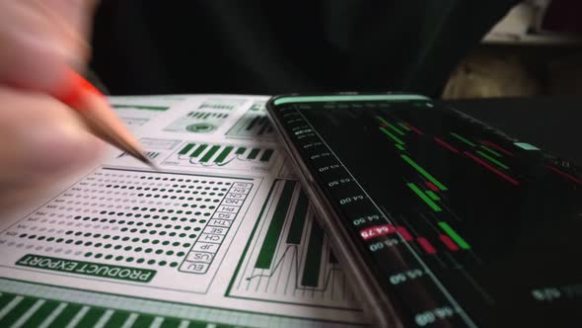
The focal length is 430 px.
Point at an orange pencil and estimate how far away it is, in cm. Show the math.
Location: (99, 115)
Edge pixels: (66, 73), (154, 168)
Apparent size = sqrt((154 - 66)^2 + (168 - 73)^2) = 129 px
True size: about 3.8 cm
Depth = focal length * true size / apparent size = 430 * 3.8 / 129 = 12.7 cm
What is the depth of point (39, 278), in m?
0.126
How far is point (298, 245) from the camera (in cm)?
14.0
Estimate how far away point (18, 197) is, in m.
0.100
